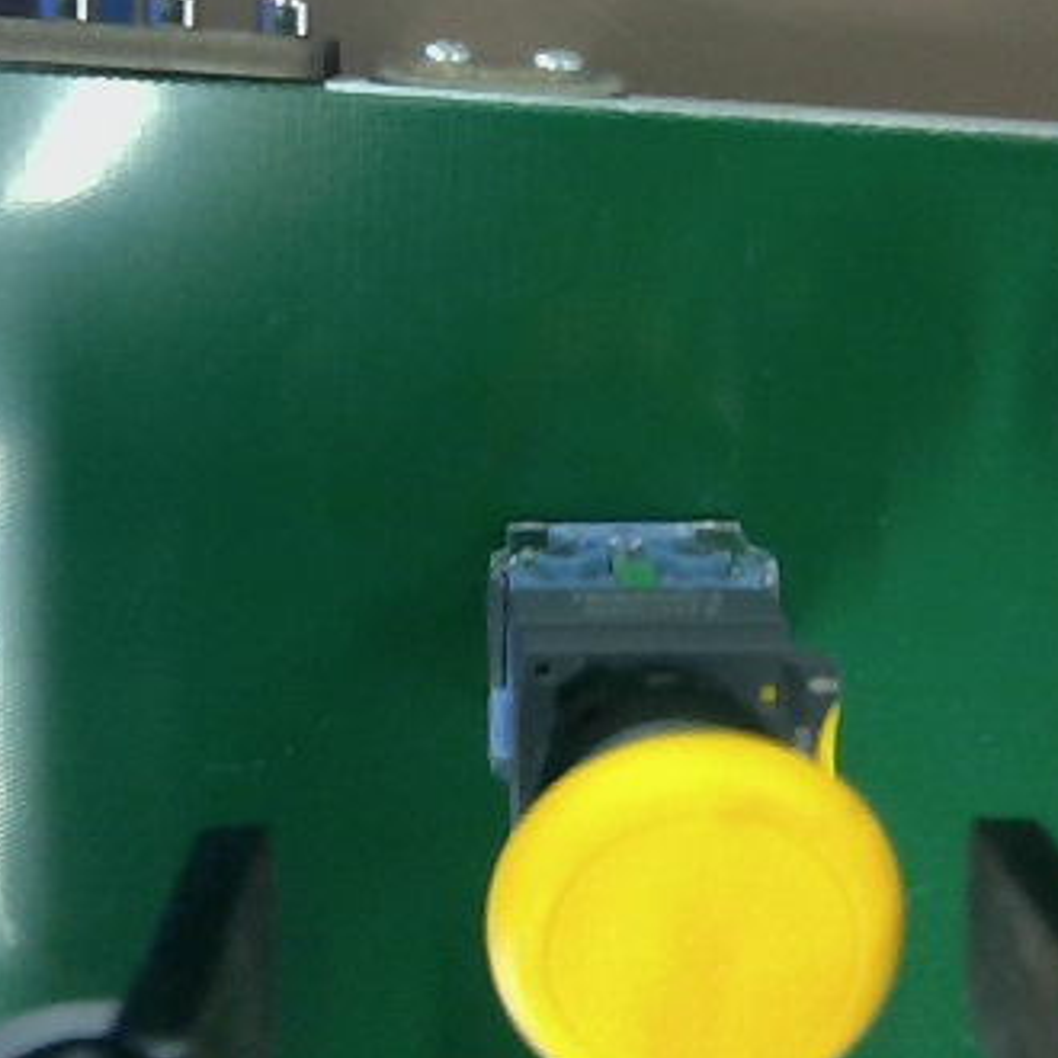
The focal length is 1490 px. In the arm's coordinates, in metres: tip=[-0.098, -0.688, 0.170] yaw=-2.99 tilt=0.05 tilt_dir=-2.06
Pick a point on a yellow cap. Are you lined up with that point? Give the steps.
Yellow cap: pixel (697, 892)
Spot straight below the gripper: (611, 888)
Offset right in the image ≈ 0.008 m
Offset up in the image ≈ 0.006 m
Image right, in the arm's axes = (cos(yaw), sin(yaw)) = (cos(-2.99), sin(-2.99)) = (-0.989, -0.151)
Image up, in the arm's axes = (-sin(yaw), cos(yaw)) = (0.151, -0.989)
Move = offset right · image right + offset up · image up = 0.008 · (-0.989, -0.151) + 0.006 · (0.151, -0.989) = (-0.007, -0.007) m
Goal = tip + move = (-0.098, -0.688) + (-0.007, -0.007) = (-0.105, -0.695) m
Distance to move = √((-0.007)² + (-0.007)²) = 0.010 m
Lined up (within 0.02 m)? 0.010 < 0.02, so yes
